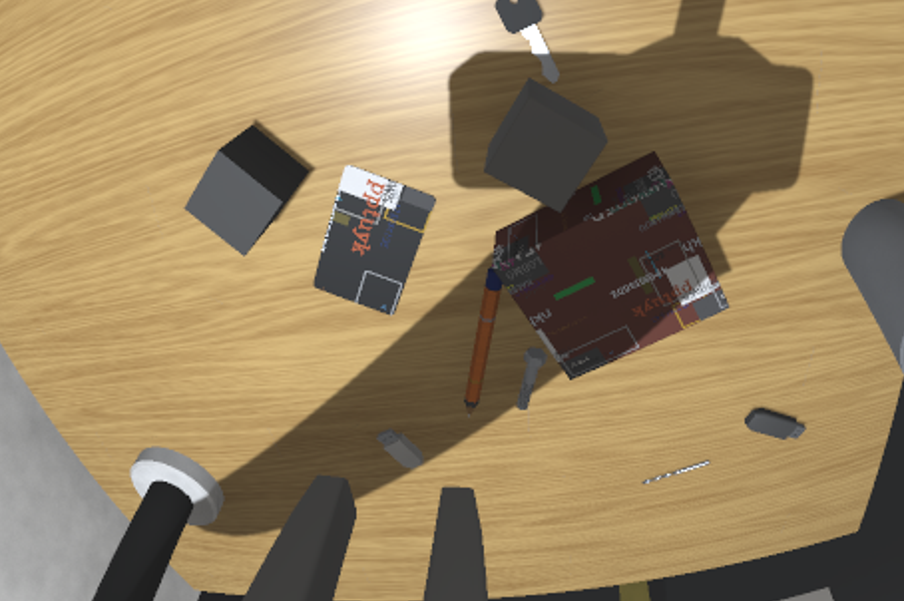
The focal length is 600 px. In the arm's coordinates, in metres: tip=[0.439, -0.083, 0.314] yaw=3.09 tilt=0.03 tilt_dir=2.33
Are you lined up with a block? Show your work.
Block: pixel (544, 146)
Spot straight below the gripper: (472, 166)
Gap right in the image ≈ 0.038 m
Gap up in the image ≈ 0.026 m
Image right, in the arm's axes = (cos(yaw), sin(yaw)) = (cos(3.09), sin(3.09)) = (-0.999, 0.052)
Image up, in the arm's axes = (-sin(yaw), cos(yaw)) = (-0.052, -0.999)
Move = gap right · image right + gap up · image up = 0.038 · (-0.999, 0.052) + 0.026 · (-0.052, -0.999) = (-0.039, -0.024) m
Target = tip + move = (0.439, -0.083) + (-0.039, -0.024) = (0.400, -0.107) m
Length of the move = √((-0.039)² + (-0.024)²) = 0.046 m
Lined up (within 0.02 m)? 0.046 ≥ 0.02, so no
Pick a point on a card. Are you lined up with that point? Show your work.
Card: pixel (371, 239)
Spot straight below the gripper: (472, 166)
Gap right in the image ≈ -0.059 m
Gap up in the image ≈ -0.044 m
Image right, in the arm's axes = (cos(yaw), sin(yaw)) = (cos(3.09), sin(3.09)) = (-0.999, 0.052)
Image up, in the arm's axes = (-sin(yaw), cos(yaw)) = (-0.052, -0.999)
Move = gap right · image right + gap up · image up = -0.059 · (-0.999, 0.052) + (-0.044) · (-0.052, -0.999) = (0.061, 0.041) m
Target = tip + move = (0.439, -0.083) + (0.061, 0.041) = (0.500, -0.042) m
Length of the move = √(0.061² + 0.041²) = 0.073 m
Lined up (within 0.02 m)? 0.073 ≥ 0.02, so no
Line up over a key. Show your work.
Key: pixel (526, 22)
Spot straight below the gripper: (472, 166)
Gap right in the image ≈ 0.029 m
Gap up in the image ≈ 0.078 m
Image right, in the arm's axes = (cos(yaw), sin(yaw)) = (cos(3.09), sin(3.09)) = (-0.999, 0.052)
Image up, in the arm's axes = (-sin(yaw), cos(yaw)) = (-0.052, -0.999)
Move = gap right · image right + gap up · image up = 0.029 · (-0.999, 0.052) + 0.078 · (-0.052, -0.999) = (-0.033, -0.076) m
Target = tip + move = (0.439, -0.083) + (-0.033, -0.076) = (0.406, -0.159) m
Length of the move = √((-0.033)² + (-0.076)²) = 0.083 m
Already lined up (within 0.02 m)? 0.083 ≥ 0.02, so no
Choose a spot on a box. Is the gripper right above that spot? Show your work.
Box: pixel (610, 267)
Spot straight below the gripper: (472, 166)
Gap right in the image ≈ 0.072 m
Gap up in the image ≈ -0.037 m
Image right, in the arm's axes = (cos(yaw), sin(yaw)) = (cos(3.09), sin(3.09)) = (-0.999, 0.052)
Image up, in the arm's axes = (-sin(yaw), cos(yaw)) = (-0.052, -0.999)
Move = gap right · image right + gap up · image up = 0.072 · (-0.999, 0.052) + (-0.037) · (-0.052, -0.999) = (-0.070, 0.041) m
Target = tip + move = (0.439, -0.083) + (-0.070, 0.041) = (0.369, -0.042) m
Length of the move = √((-0.070)² + 0.041²) = 0.081 m
Lined up (within 0.02 m)? 0.081 ≥ 0.02, so no
